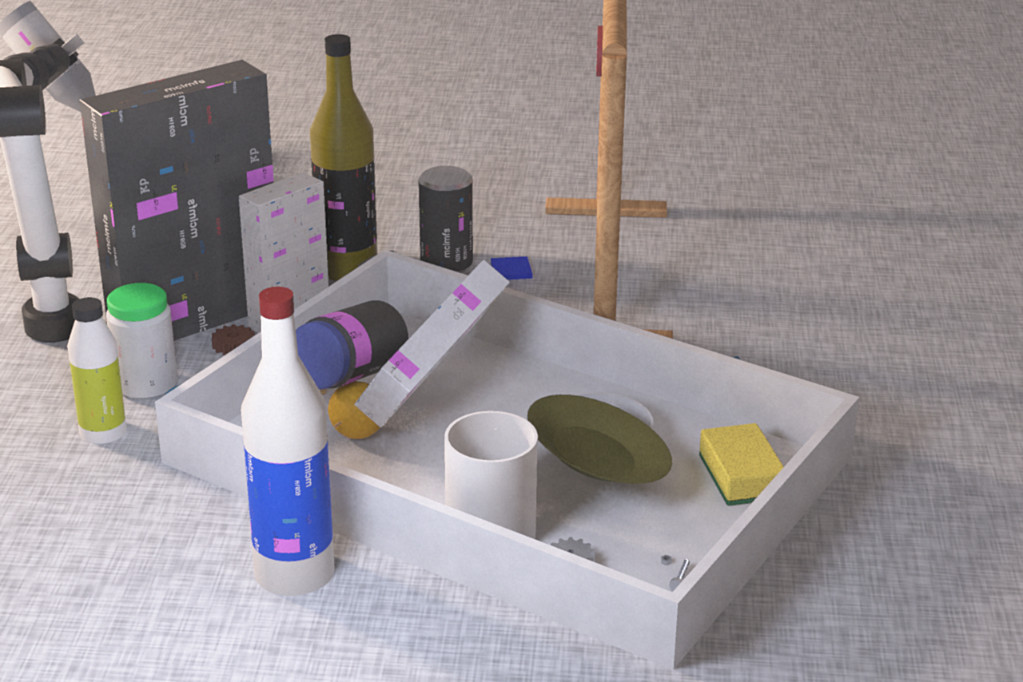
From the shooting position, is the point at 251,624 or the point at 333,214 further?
the point at 333,214

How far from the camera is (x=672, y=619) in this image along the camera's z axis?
1.576 m

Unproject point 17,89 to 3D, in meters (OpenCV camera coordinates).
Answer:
(-0.510, -0.259, 1.863)

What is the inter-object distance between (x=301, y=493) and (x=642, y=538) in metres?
0.348

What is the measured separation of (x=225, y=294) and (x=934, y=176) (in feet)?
3.319

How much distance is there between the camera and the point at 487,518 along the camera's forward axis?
1.707 m

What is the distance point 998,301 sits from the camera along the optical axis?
2188 millimetres

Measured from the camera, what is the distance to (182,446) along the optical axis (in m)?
1.845

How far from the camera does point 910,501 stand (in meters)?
1.827

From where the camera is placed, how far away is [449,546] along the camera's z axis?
169.2 cm

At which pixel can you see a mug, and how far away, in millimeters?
(493, 481), 1685 millimeters

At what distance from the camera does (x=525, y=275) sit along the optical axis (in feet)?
7.302

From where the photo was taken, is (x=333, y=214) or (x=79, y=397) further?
(x=333, y=214)

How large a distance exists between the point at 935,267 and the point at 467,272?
0.587m

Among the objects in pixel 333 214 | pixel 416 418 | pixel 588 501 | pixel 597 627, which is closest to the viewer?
pixel 597 627

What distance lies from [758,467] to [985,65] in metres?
1.279

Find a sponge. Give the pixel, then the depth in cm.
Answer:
[738,461], 182.2 cm

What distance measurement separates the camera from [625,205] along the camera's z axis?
7.810ft

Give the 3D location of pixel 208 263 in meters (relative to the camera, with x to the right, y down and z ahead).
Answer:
(-0.348, -0.089, 2.076)
